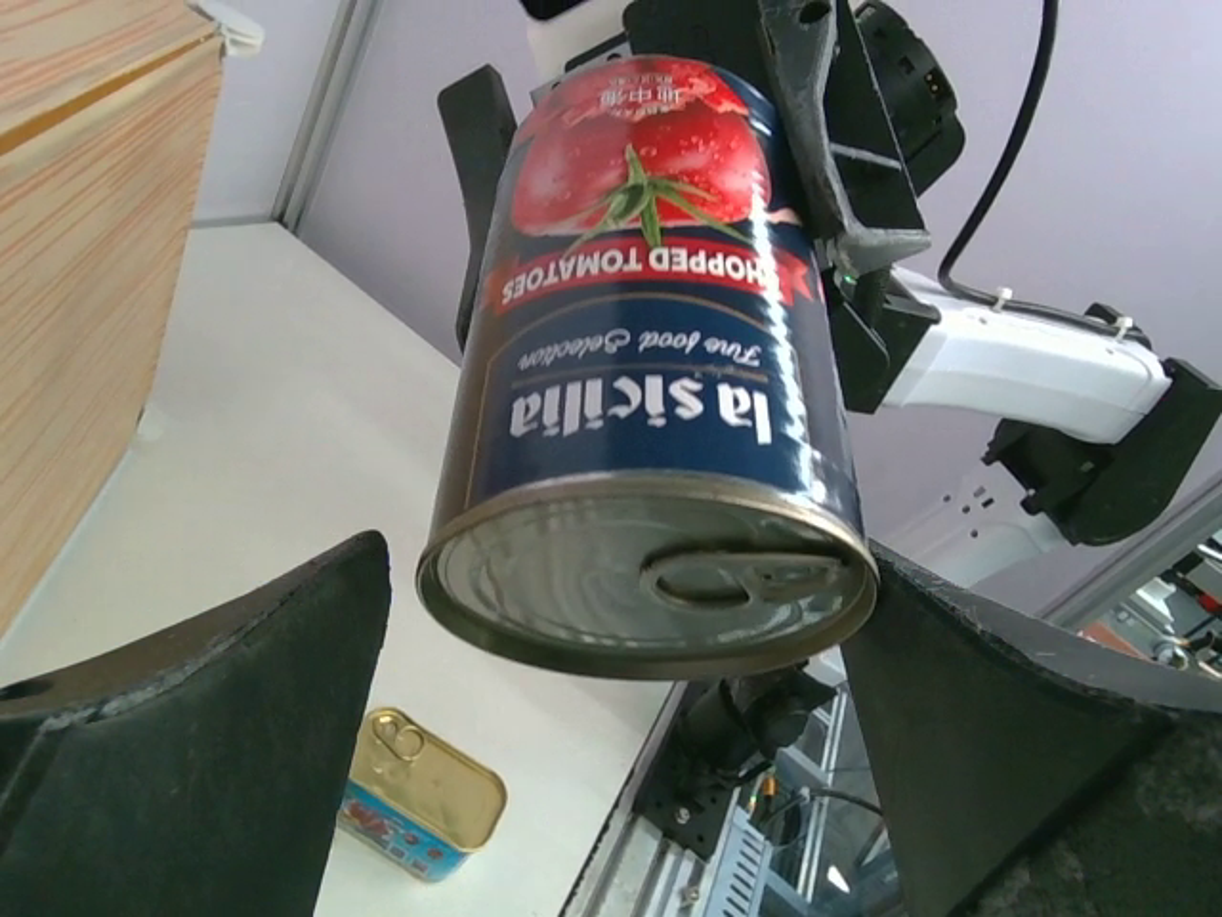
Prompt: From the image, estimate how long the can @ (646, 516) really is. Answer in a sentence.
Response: I make the can @ (646, 516) about 12.0 centimeters.

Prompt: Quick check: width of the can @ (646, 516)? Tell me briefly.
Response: roughly 6.3 centimeters

